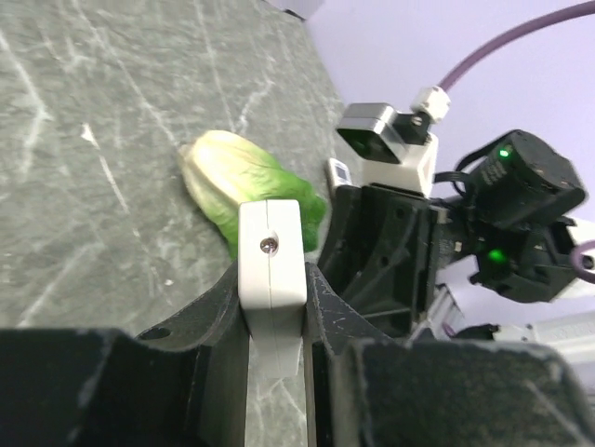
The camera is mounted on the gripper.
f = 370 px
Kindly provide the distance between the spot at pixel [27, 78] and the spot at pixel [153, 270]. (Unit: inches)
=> Estimated: 8.1 inches.
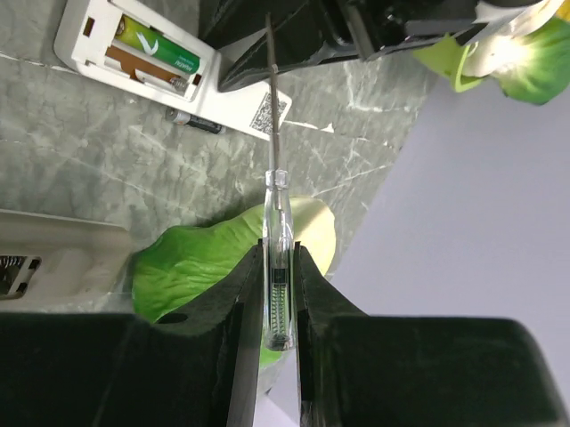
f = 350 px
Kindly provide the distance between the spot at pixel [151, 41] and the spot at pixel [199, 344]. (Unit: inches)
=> Estimated: 5.8 inches.
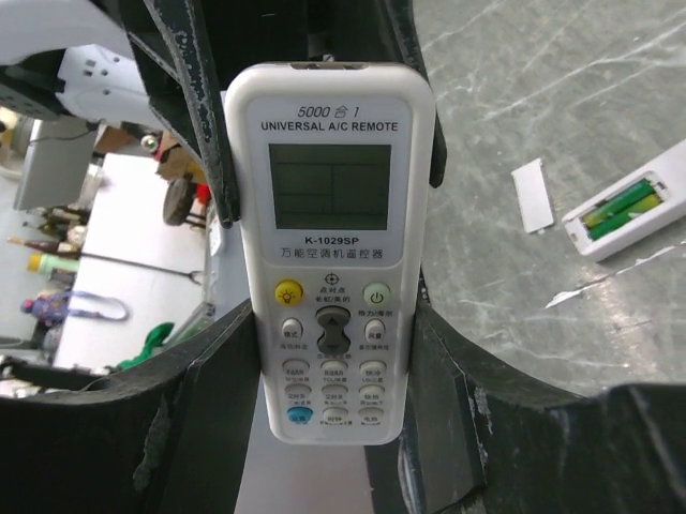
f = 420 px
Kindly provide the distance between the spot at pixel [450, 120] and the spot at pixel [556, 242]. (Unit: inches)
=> Estimated: 7.5 inches.
